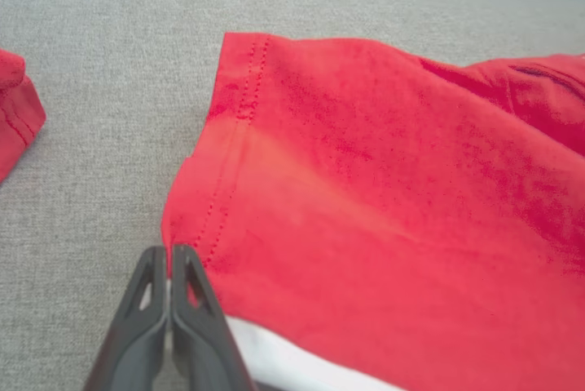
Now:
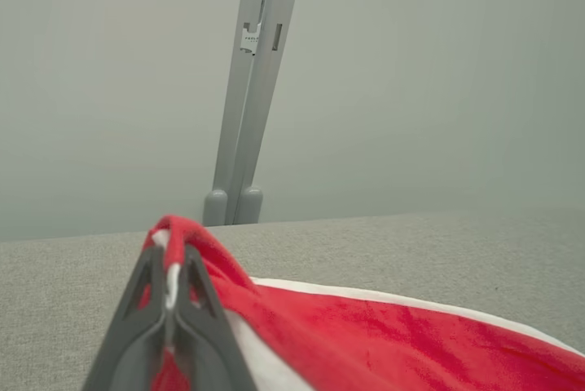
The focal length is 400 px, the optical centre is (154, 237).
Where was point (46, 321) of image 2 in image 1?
[183, 18]
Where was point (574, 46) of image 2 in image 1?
out of view
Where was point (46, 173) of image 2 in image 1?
out of view
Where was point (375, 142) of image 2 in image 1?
out of view
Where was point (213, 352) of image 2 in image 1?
on the gripper
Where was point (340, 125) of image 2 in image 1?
out of view
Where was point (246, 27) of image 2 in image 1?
out of view
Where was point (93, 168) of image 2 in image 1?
out of view
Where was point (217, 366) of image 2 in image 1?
on the gripper
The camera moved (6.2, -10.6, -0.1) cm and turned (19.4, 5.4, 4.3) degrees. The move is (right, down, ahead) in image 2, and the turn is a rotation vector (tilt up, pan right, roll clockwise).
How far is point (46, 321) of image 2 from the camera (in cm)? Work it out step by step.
Same point in image 1: (183, 18)
Lens distortion: small
With the camera's turn undone = (183, 18) rotated by (-19.4, -5.4, -4.3) degrees = (134, 172)
Parallax in y = 172 - 321 = -149 px
Pixels from centre = 172 - 237 = -65 px
Depth = (focal length * move down - pixels from centre * move ahead) / parallax = (400 * (-10.6) - (-65) * (-0.1)) / (-149) = (-4240 - 6.5) / (-149) = -4246.5 / (-149) = 28.5 cm
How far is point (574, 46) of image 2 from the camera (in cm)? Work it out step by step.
Same point in image 1: out of view, so can't triangulate
Depth by eye ~ 63.2 cm
